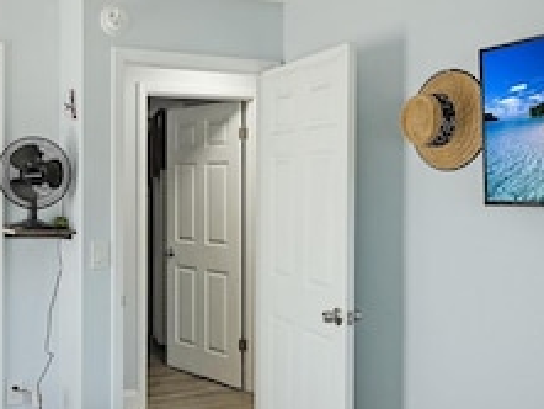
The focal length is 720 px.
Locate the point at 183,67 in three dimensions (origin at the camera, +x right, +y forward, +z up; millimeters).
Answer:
(-449, 3471, 671)

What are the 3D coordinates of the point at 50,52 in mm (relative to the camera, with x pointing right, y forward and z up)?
(-1076, 3306, 733)

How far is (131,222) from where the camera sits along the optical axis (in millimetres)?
4541

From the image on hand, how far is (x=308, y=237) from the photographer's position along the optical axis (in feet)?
10.5

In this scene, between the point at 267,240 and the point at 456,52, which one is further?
the point at 267,240

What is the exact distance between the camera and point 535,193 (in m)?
2.46

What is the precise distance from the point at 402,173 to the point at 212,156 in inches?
80.6

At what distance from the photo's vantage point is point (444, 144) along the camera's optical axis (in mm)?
2915

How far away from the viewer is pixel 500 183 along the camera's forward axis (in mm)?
2569

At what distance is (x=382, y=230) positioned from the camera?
10.7 feet

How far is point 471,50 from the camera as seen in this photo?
2863 millimetres

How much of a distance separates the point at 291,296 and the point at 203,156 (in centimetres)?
195

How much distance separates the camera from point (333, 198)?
10.0ft

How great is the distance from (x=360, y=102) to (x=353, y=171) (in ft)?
1.49

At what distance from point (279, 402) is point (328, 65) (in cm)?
157

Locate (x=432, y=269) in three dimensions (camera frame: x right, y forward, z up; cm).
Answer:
(61, 305, -26)

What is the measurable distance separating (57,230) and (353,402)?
4.80ft

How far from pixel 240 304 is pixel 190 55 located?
1.95 meters

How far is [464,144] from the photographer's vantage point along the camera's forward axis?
2.85m
